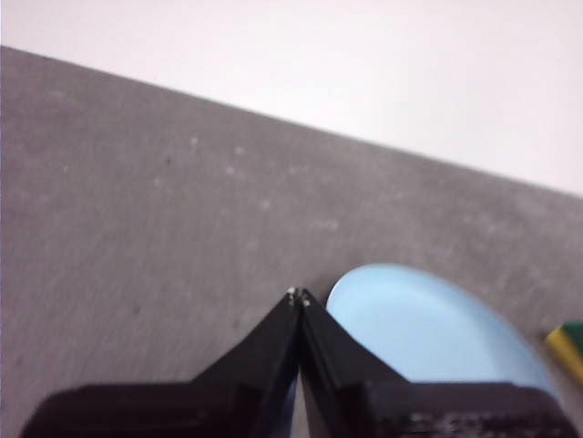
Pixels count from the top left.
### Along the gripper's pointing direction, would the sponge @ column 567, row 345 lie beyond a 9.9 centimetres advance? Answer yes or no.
yes

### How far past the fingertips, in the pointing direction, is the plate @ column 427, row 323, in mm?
218 millimetres ahead.

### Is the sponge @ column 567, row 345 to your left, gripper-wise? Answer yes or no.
no

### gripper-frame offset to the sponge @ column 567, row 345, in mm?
Measured from the fingertips in the gripper's frame, the sponge @ column 567, row 345 lies 263 millimetres to the right, 185 millimetres down and 222 millimetres forward.

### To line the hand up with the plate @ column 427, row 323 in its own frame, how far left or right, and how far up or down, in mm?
To line the gripper up with the plate @ column 427, row 323 in its own frame, it should move 122 millimetres to the right and 157 millimetres down.

